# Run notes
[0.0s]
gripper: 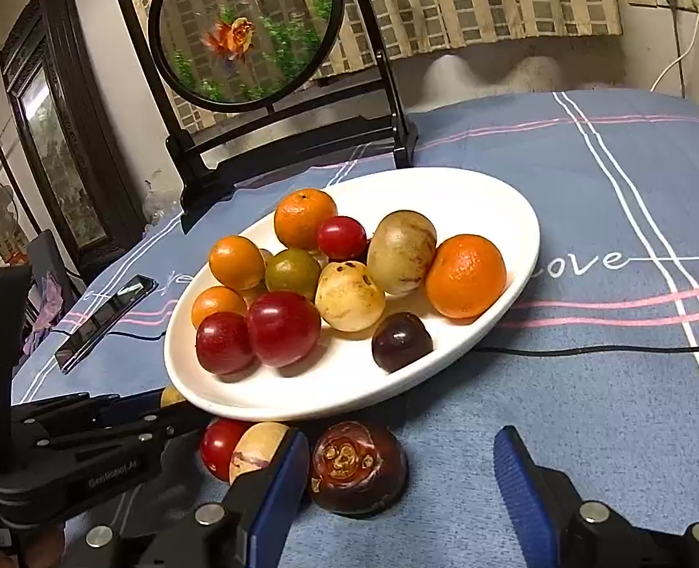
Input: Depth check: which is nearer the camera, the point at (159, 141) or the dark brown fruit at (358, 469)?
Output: The dark brown fruit at (358, 469).
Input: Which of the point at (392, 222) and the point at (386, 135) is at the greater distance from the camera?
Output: The point at (386, 135).
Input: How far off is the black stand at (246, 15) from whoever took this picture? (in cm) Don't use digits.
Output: Forty-four centimetres.
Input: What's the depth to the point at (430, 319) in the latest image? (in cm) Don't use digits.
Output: Twenty-one centimetres.
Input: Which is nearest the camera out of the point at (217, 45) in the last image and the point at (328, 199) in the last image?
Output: The point at (328, 199) in the last image.
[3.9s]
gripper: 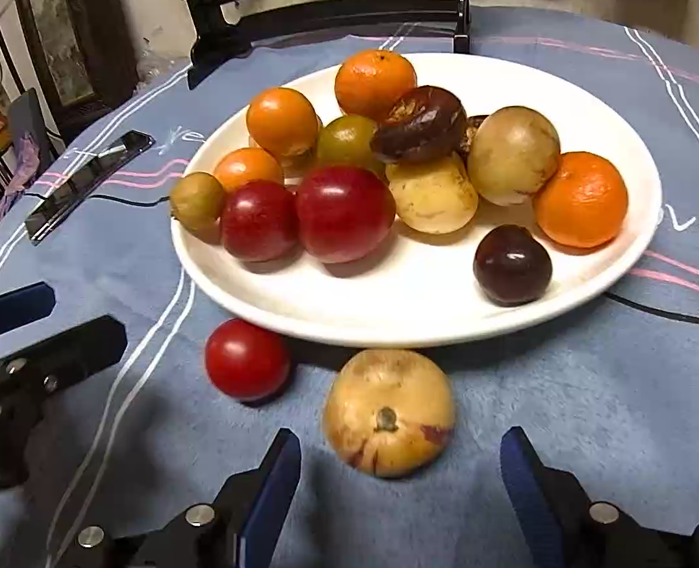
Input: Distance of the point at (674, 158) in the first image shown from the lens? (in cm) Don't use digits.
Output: Twenty-six centimetres.
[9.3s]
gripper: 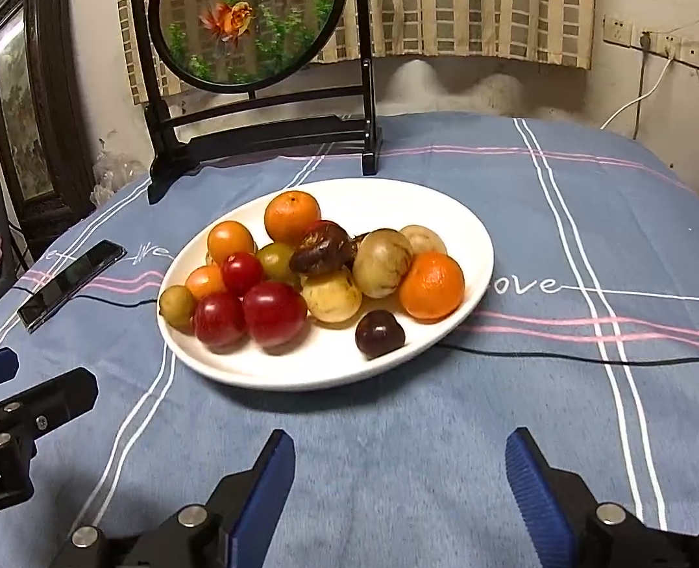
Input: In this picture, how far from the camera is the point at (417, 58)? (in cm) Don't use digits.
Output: One hundred centimetres.
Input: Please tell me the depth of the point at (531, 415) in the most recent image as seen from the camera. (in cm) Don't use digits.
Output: Nineteen centimetres.
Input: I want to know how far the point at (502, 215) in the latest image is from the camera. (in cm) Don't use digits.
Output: Thirty-six centimetres.
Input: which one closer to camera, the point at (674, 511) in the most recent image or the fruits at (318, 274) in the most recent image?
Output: The point at (674, 511) in the most recent image.
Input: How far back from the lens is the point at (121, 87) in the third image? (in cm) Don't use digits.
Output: One hundred twenty-four centimetres.
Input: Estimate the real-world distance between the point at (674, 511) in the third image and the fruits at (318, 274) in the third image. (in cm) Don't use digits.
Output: Twenty-five centimetres.
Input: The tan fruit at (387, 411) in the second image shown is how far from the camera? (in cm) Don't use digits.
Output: Eleven centimetres.
